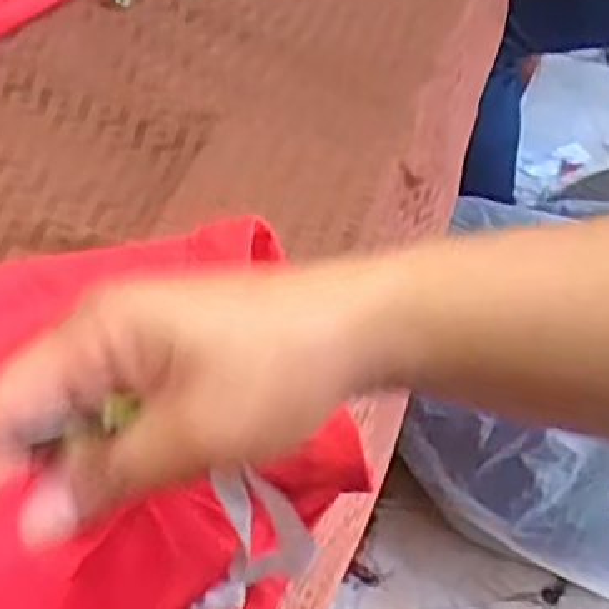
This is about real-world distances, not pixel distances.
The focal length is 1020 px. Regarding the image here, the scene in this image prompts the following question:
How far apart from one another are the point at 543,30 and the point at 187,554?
1023 mm

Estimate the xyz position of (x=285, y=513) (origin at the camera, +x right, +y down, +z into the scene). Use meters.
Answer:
(-0.006, 0.069, 0.338)

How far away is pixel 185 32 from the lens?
641 mm

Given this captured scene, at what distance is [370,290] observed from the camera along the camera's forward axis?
297 millimetres

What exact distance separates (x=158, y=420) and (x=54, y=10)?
1.521ft

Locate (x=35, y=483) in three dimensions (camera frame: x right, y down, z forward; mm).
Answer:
(-76, 50, 288)

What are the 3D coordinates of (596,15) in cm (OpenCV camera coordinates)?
(33.3, -33.0, 117.4)

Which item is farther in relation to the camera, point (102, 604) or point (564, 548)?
point (564, 548)

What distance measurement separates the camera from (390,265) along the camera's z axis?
30.3 centimetres

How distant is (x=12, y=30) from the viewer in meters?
0.63

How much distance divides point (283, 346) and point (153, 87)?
0.34 meters

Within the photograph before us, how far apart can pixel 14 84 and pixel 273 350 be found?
1.221 ft

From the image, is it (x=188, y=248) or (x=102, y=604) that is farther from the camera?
(x=188, y=248)

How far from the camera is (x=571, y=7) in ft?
3.85

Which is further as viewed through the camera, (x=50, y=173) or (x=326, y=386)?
(x=50, y=173)

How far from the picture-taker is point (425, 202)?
58.0 centimetres

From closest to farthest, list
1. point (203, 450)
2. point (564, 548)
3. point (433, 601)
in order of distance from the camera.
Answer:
1. point (203, 450)
2. point (564, 548)
3. point (433, 601)

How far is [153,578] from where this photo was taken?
0.35 metres

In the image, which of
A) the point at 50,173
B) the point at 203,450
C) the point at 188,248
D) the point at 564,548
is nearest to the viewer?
the point at 203,450

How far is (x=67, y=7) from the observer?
2.188 feet

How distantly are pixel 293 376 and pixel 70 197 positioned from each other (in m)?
0.28

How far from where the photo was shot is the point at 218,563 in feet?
1.18

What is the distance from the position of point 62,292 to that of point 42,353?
146 millimetres
